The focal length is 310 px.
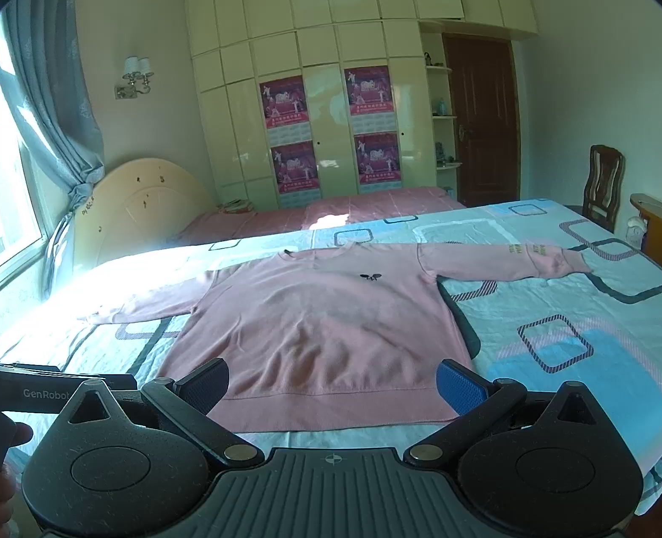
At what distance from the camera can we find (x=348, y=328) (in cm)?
48.8

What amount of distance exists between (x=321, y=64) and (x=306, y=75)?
0.168m

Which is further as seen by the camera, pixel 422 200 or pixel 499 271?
pixel 422 200

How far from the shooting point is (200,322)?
57.3 cm

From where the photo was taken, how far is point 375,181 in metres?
2.802

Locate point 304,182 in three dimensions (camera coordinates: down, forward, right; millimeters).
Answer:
(-798, 2813, -244)

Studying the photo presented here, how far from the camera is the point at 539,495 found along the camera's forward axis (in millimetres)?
35

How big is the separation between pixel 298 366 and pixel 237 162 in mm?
2709

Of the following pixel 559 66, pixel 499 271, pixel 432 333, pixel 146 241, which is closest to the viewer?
pixel 432 333

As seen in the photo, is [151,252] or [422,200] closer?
[151,252]

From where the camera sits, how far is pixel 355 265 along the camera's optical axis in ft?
2.288

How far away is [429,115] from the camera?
2.538m

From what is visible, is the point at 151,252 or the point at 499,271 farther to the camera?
the point at 151,252

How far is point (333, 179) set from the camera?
2.799 meters

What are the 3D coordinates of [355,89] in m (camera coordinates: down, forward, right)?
(-1.586, 2.444, 0.215)

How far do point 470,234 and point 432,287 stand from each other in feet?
0.962

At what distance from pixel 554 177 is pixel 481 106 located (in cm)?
110.0

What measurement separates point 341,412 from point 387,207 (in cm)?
169.1

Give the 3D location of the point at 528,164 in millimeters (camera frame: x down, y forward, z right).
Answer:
(-1269, 3051, 2315)

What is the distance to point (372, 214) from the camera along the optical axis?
1.803 m

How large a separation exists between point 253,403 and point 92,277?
0.941m

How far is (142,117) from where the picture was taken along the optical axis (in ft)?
5.493

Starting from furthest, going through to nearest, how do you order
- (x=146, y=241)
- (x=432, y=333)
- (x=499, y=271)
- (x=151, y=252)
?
(x=146, y=241)
(x=151, y=252)
(x=499, y=271)
(x=432, y=333)
